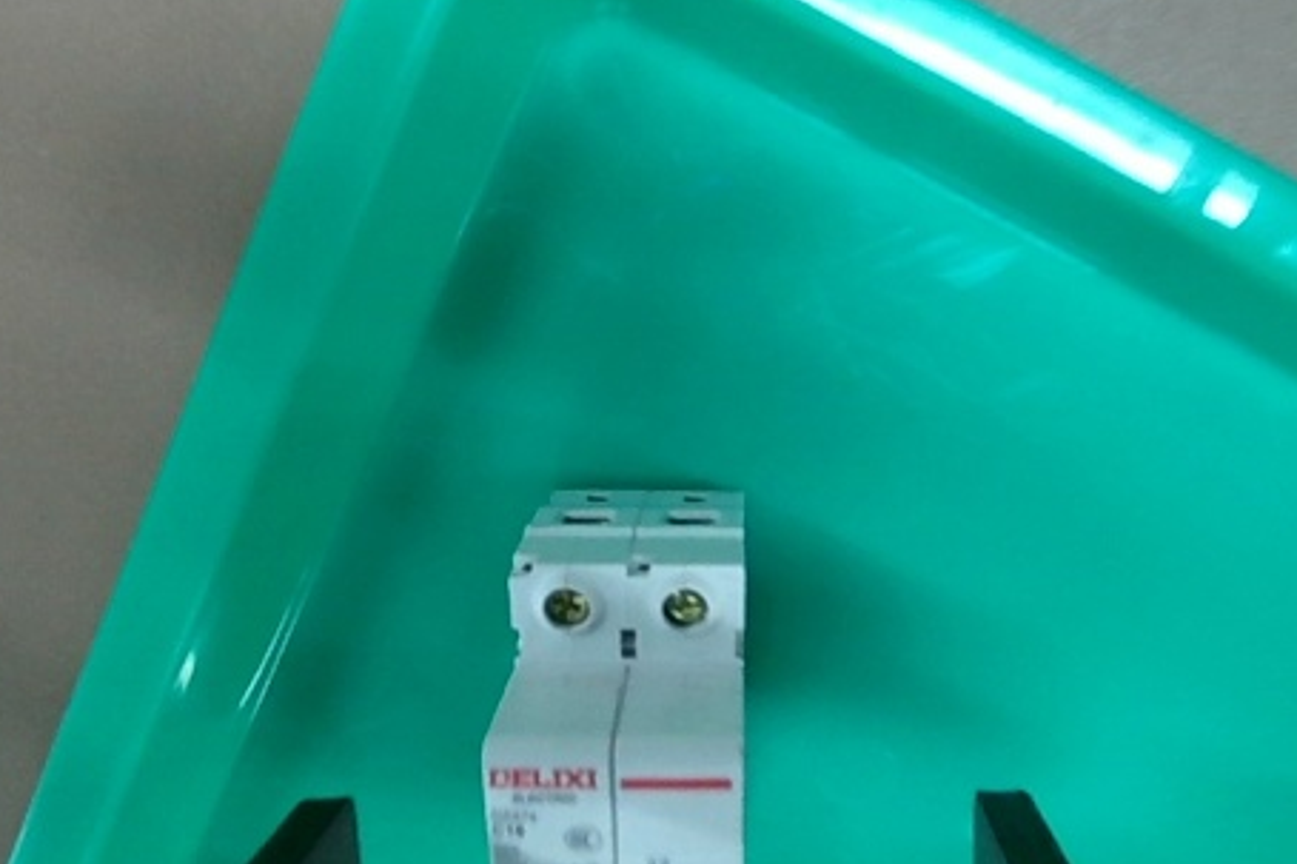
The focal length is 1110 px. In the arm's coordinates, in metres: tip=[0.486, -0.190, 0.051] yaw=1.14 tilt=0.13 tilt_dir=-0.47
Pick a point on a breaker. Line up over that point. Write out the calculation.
Breaker: pixel (625, 759)
Going straight down, the gripper lands at: (666, 819)
Offset right in the image ≈ -0.005 m
Offset up in the image ≈ 0.019 m
Image right, in the arm's axes = (cos(yaw), sin(yaw)) = (cos(1.14), sin(1.14)) = (0.418, 0.909)
Image up, in the arm's axes = (-sin(yaw), cos(yaw)) = (-0.909, 0.418)
Move = offset right · image right + offset up · image up = -0.005 · (0.418, 0.909) + 0.019 · (-0.909, 0.418) = (-0.019, 0.003) m
Target = tip + move = (0.486, -0.190) + (-0.019, 0.003) = (0.467, -0.187) m
Distance to move = √((-0.019)² + 0.003²) = 0.019 m
Lined up before moving (within 0.02 m)? 0.019 < 0.02, so yes
